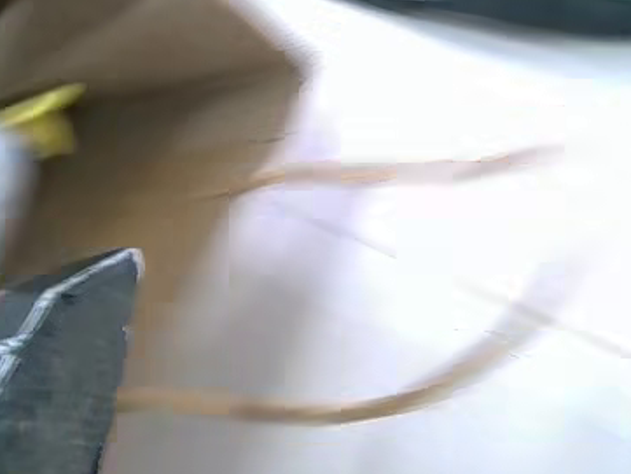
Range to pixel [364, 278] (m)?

0.251 m

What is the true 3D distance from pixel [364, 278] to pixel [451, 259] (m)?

0.035 m

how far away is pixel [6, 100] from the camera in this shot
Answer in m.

0.228 m

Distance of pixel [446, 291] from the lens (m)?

0.247 m

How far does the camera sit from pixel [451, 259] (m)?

0.258 m

